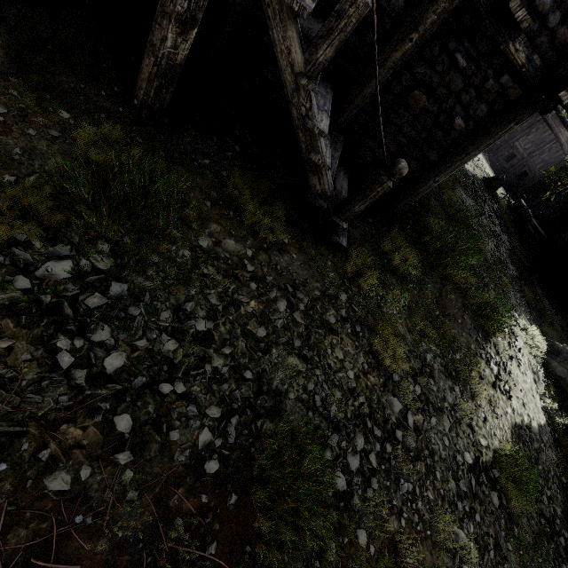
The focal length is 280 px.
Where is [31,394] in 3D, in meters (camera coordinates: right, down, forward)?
(-1.91, 0.84, 2.15)

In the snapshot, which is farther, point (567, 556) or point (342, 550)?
point (567, 556)

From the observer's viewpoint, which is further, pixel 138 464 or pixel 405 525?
pixel 405 525

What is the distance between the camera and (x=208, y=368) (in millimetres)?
3066

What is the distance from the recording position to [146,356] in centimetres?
277

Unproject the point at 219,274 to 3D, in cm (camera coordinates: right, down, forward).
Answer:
(-83, -12, 367)

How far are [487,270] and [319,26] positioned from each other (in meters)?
9.06

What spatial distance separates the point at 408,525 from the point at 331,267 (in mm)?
3918

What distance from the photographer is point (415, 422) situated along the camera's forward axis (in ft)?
15.6

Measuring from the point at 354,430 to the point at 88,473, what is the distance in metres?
3.09

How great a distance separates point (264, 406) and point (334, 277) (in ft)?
8.95

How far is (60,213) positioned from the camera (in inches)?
109

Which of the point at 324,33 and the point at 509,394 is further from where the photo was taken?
the point at 509,394

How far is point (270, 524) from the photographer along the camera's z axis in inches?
109

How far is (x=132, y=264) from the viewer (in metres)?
3.03

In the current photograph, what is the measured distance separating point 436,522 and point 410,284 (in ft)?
13.8

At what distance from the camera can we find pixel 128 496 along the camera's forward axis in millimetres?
2227

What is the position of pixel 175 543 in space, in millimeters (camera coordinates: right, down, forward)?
(-879, 2099, 2297)

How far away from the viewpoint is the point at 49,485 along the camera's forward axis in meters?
2.01

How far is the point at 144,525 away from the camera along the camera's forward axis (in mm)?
2232

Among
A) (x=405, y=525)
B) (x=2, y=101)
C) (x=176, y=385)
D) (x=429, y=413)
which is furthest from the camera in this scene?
(x=429, y=413)

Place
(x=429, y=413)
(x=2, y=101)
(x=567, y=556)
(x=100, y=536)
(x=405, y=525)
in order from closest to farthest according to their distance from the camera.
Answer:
1. (x=100, y=536)
2. (x=2, y=101)
3. (x=405, y=525)
4. (x=429, y=413)
5. (x=567, y=556)

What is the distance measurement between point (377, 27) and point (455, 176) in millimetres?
9280
